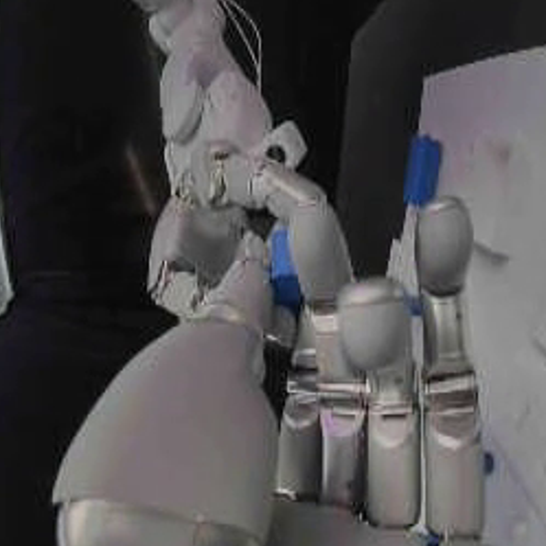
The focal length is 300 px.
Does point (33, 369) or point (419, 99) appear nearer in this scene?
point (419, 99)

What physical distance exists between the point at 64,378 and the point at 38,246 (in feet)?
1.83

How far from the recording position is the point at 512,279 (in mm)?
170

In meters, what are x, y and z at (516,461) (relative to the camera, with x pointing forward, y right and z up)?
(0.135, 0.159, -0.091)

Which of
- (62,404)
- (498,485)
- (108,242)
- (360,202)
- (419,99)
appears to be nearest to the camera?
(498,485)

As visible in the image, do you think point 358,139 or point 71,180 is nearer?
point 358,139

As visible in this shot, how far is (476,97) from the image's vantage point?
0.683 ft

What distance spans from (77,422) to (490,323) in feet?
3.18

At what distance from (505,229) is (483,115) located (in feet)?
0.29

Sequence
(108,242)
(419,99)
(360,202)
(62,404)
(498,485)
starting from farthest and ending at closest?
(108,242) → (62,404) → (360,202) → (419,99) → (498,485)

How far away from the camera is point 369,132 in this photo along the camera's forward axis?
0.49 m

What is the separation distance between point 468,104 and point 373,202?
24.4 cm

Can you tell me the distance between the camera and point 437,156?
0.862ft

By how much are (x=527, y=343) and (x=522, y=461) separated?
0.202ft

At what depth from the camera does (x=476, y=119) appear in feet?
0.69

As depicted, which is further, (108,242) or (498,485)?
(108,242)

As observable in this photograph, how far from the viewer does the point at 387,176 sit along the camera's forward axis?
0.41 metres

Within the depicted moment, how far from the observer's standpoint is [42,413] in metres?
0.70

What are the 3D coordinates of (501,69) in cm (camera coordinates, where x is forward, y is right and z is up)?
(17.6, 17.7, 13.5)

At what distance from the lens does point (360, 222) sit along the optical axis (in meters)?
0.52

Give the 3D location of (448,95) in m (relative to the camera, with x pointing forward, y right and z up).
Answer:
(0.250, 0.173, 0.147)

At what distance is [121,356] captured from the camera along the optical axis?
1018mm

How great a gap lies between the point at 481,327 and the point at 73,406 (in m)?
1.02
